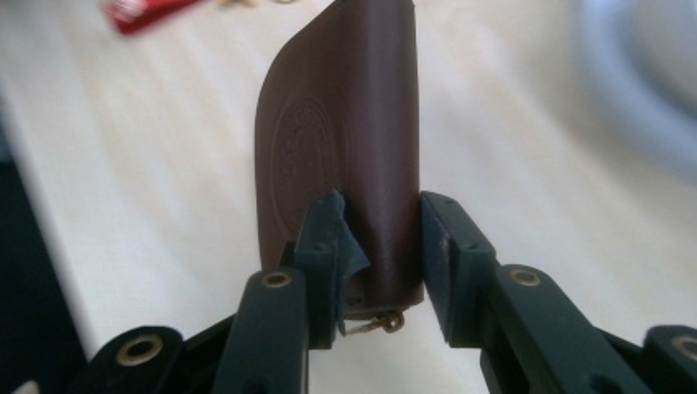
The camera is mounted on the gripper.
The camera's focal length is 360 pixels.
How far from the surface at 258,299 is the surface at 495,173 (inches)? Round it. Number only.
6

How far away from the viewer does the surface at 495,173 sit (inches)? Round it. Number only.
7

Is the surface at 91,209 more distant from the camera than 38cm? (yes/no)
No

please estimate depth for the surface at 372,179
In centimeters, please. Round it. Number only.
8

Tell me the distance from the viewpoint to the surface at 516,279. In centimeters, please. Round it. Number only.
7

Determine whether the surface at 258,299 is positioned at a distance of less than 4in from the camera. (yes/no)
Yes

